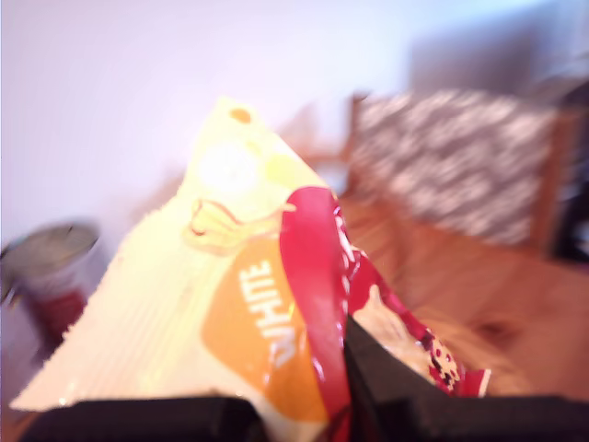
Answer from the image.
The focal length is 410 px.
Grasp planning: width of the patterned cushion at 460,156? Use a full sentence. The breadth of the patterned cushion at 460,156 is about 18.5 cm.
Along whichever side is longest, how long is the patterned cushion at 460,156? Use a full sentence. The object referred to as the patterned cushion at 460,156 is roughly 26.8 cm long.
distance camera the patterned cushion at 460,156
Use a full sentence. The z-distance from the camera to the patterned cushion at 460,156 is 54.8 cm.
